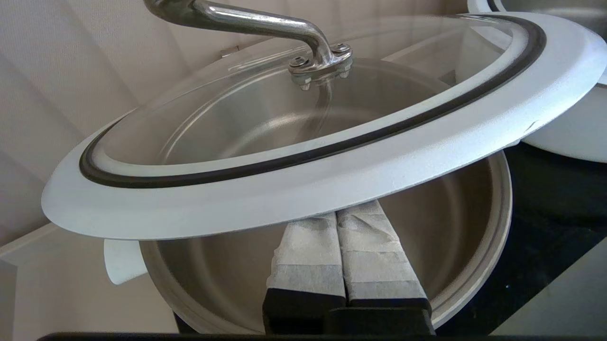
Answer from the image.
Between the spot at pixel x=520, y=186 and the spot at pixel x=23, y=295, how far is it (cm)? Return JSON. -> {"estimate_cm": 60.3}
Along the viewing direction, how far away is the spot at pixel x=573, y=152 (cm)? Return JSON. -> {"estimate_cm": 35.6}
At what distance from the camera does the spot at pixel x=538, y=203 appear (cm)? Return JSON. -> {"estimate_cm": 34.7}
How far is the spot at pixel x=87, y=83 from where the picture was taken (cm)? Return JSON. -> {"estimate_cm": 36.9}
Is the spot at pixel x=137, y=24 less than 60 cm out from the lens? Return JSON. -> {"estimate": true}
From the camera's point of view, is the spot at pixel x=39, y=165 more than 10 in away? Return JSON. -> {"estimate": true}
